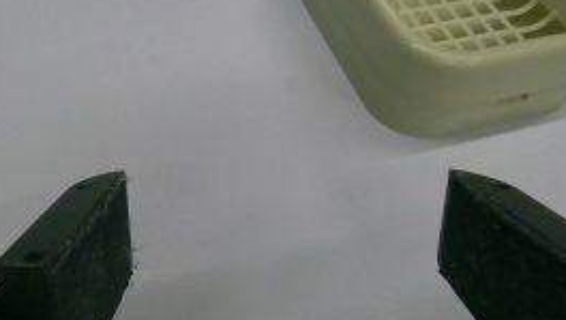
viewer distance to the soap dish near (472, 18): 18.4 centimetres
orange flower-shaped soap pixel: not in view
